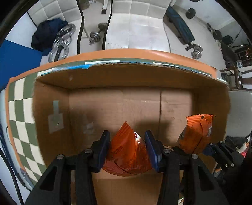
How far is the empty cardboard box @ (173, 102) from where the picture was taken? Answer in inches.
8.2 in.

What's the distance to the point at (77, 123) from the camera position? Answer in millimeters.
192 mm.

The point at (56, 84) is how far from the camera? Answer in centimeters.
12.4 cm.

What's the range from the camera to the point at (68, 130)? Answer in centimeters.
18.0 cm.

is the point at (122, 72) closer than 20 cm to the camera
Yes.

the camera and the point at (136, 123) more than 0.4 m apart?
No.

